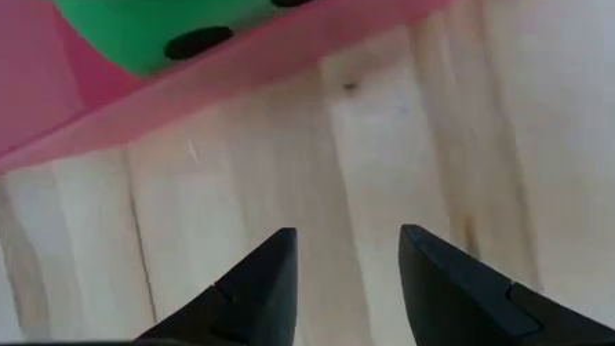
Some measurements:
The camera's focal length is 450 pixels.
I need to know: is the point at <603, 193> nearer the camera than the point at <316, 72> is?
Answer: yep
Which object, the point at <116, 269> or the point at <424, 80>, has more distance to the camera?
Answer: the point at <116, 269>
How far are the point at <116, 269> and the point at <317, 88> from each other (mm)? Roughly is fine.
Answer: approximately 121 mm
For this image, determine the depth of the point at <317, 88>. Give it in mm. Roughly is fine.
Answer: approximately 163 mm
Quick one: depth of the point at <33, 79> (mm)? Roughly is fine.
Answer: approximately 183 mm
Estimate the distance that separates the point at <603, 193> and the point at <424, 80>. Give it in mm. Roughly is fine.
Answer: approximately 66 mm
Measure the straight-line distance from the point at <316, 72> to the point at <33, 79>. Give it in mm. Roughly is fine.
Answer: approximately 116 mm
I want to know how far the point at <290, 195> is from the camera. Give it in mm. Roughly is fine.
Answer: approximately 170 mm
